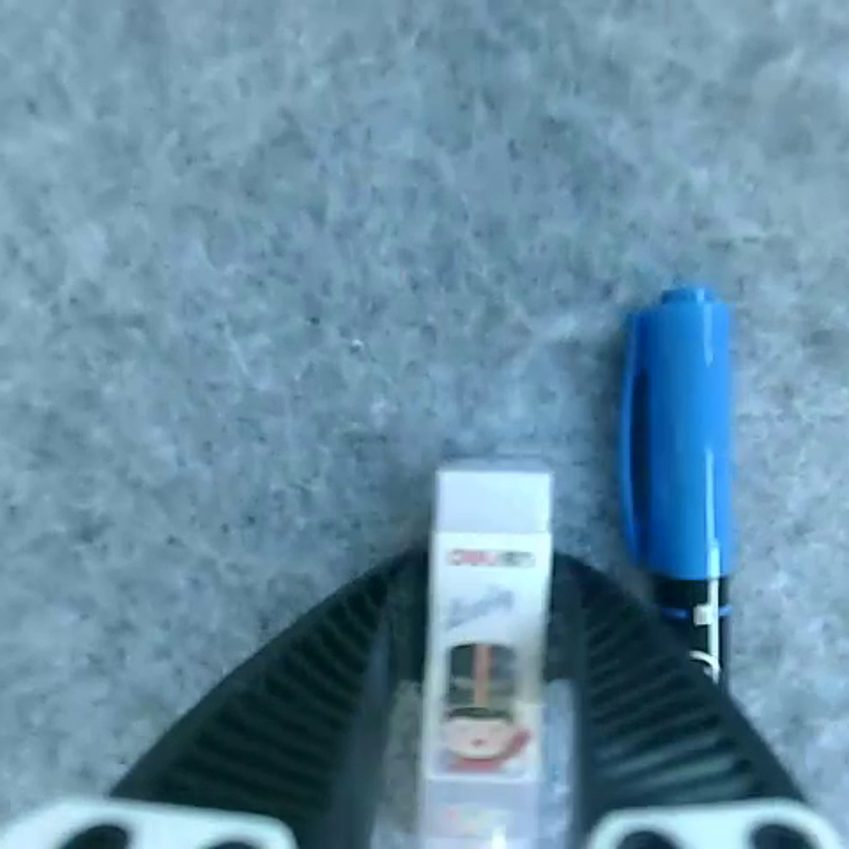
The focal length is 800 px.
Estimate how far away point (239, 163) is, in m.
0.116
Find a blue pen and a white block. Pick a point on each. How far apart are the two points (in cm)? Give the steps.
Blue pen: pixel (676, 425), depth ≈ 11.1 cm
White block: pixel (490, 602), depth ≈ 10.6 cm
Offset in the image plane ≈ 3.5 cm
Depth offset = 11.1 − 10.6 = 0.5 cm
Straight-line distance = √(offset in the image plane² + depth offset²) = √(3.5² + 0.5²) = 3.5 cm
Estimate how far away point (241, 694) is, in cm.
9.2
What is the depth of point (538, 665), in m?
0.106
